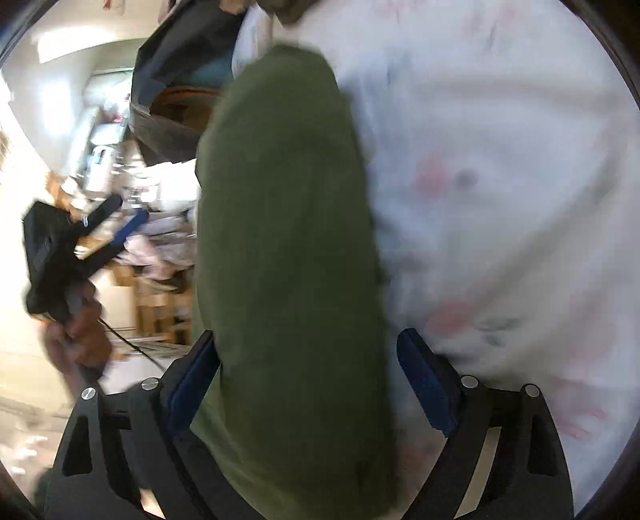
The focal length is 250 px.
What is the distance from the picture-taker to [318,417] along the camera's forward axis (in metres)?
0.086

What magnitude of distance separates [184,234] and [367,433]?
1523 mm

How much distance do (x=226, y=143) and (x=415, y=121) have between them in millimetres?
86

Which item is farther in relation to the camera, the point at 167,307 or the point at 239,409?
the point at 167,307

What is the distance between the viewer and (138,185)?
205.8 centimetres

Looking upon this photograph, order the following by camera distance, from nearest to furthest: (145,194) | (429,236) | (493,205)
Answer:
(493,205) < (429,236) < (145,194)

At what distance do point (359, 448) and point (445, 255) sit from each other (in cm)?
8.8

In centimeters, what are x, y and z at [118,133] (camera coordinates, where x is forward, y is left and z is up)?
(187.4, 221.5, 153.4)

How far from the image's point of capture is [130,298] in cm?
182.4

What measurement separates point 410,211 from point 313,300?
0.172ft

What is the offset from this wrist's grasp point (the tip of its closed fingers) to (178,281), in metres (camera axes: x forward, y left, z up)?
(1.384, 0.905, -0.066)

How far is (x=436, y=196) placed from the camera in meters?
0.081

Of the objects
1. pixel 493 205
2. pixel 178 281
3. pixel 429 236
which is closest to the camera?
pixel 493 205

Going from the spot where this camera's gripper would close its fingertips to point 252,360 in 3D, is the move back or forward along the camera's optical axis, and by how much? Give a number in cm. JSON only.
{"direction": "back", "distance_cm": 3.7}

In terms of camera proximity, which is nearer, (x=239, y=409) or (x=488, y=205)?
(x=488, y=205)

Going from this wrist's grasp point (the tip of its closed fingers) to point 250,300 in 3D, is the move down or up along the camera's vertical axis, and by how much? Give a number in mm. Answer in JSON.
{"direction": "up", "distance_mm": 23}

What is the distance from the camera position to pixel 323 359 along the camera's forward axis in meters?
0.090

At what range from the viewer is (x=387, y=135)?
9.8 centimetres

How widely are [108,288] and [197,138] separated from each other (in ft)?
6.824

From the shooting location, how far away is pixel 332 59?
129 millimetres

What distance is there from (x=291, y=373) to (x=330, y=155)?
0.307 ft

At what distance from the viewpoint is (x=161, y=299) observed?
1972 mm

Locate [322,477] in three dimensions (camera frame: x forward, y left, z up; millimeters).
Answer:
(80, -5, -94)

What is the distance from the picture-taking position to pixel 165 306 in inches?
78.94

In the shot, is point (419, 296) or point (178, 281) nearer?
point (419, 296)

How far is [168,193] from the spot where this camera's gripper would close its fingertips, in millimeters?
2455

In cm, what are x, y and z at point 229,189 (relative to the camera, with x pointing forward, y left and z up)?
(10.1, 3.6, 3.4)
